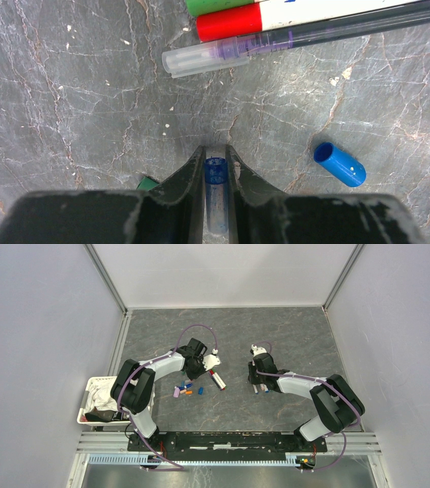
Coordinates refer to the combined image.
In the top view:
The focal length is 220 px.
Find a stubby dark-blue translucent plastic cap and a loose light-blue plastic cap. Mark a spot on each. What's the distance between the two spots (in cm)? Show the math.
Stubby dark-blue translucent plastic cap: at (215, 175), depth ~ 11.8 cm
Loose light-blue plastic cap: at (339, 164), depth ~ 13.0 cm
Difference across the image ~ 7.4 cm
Depth difference = 13.0 - 11.8 = 1.2 cm
Straight-line distance = sqrt(difference across the image**2 + depth difference**2) = sqrt(7.4**2 + 1.2**2) = 7.5 cm
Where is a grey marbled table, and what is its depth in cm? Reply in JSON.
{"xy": [101, 101], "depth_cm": 14.2}
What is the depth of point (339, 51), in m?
0.111
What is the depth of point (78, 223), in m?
0.033
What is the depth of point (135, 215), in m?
0.033
